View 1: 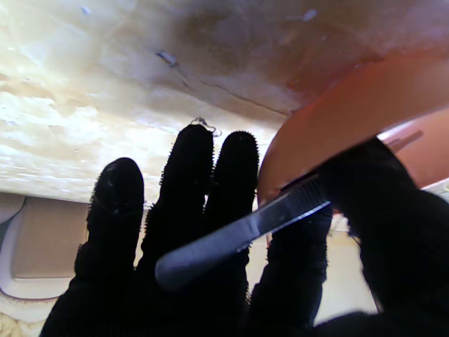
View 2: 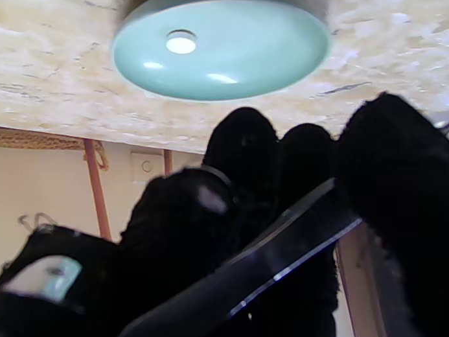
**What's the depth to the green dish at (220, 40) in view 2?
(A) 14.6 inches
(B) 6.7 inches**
(B) 6.7 inches

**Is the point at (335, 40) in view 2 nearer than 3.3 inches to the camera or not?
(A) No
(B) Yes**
(A) No

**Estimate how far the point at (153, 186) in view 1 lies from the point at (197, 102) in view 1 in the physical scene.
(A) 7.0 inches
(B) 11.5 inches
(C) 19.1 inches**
(A) 7.0 inches

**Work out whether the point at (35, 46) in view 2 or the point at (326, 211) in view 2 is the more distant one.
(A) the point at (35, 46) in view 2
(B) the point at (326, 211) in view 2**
(A) the point at (35, 46) in view 2

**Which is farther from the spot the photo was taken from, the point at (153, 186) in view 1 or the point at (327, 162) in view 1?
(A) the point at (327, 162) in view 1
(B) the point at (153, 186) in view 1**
(B) the point at (153, 186) in view 1

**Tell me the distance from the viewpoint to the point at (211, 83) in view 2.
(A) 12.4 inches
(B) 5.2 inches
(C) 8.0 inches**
(C) 8.0 inches

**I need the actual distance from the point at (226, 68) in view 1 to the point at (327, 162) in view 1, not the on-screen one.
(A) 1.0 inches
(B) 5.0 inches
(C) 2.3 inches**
(C) 2.3 inches

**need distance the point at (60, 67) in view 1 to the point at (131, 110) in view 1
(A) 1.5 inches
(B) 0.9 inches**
(A) 1.5 inches

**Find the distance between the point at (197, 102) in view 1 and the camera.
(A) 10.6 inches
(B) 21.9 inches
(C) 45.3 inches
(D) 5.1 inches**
(D) 5.1 inches

